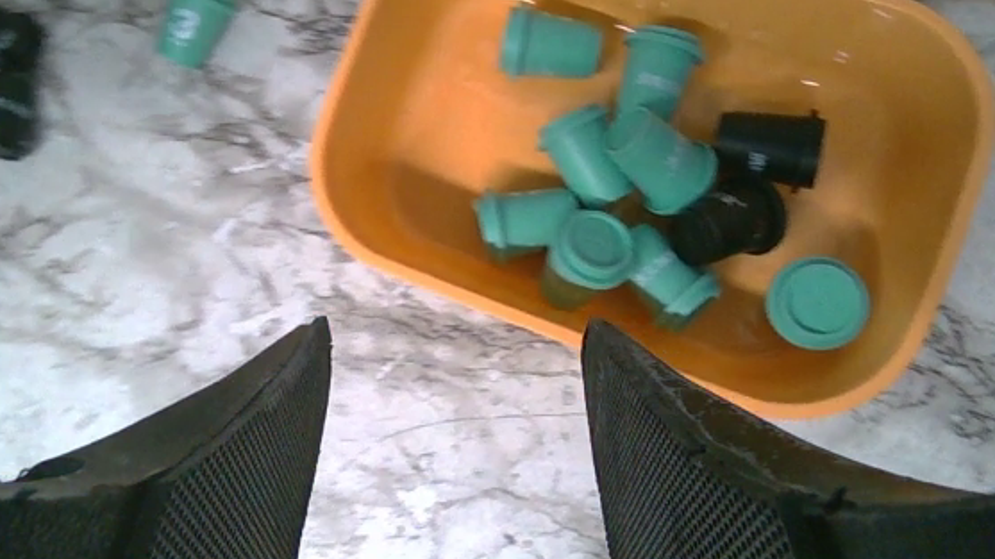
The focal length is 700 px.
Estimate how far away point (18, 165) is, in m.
0.40
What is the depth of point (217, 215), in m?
0.37
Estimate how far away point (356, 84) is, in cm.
30.4
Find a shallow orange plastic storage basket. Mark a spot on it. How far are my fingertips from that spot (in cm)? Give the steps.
Where the fingertips would meet: at (439, 342), depth ≈ 14.9 cm
Shallow orange plastic storage basket: at (424, 127), depth ≈ 35.1 cm
Forward = object depth - fingertip depth = 35.1 - 14.9 = 20.2 cm
Right of the fingertips ≈ -1.5 cm
Down from the fingertips ≈ -8.3 cm
Total distance = √(forward² + right² + down²) = √(20.2² + (-1.5)² + (-8.3)²) = 21.9 cm
